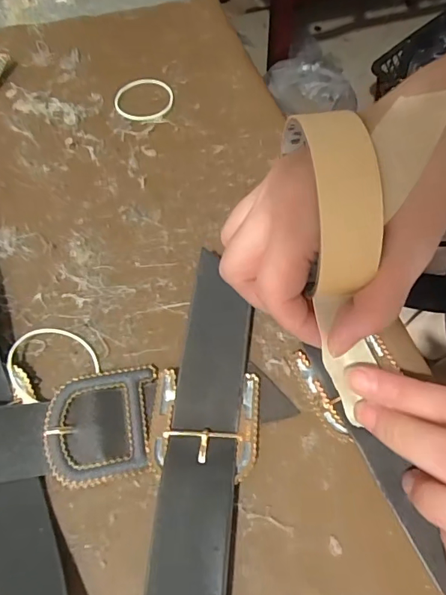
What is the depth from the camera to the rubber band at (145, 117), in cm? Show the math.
Opposite edges: (113, 101), (174, 101)
Real span across the line of sight ≈ 4.3 cm
Apparent span = 174 − 113 = 61 px
Focal length ≈ 460 px
Distance = focal length × real span / apparent span = 460 × 4.3 / 61 = 32.4 cm
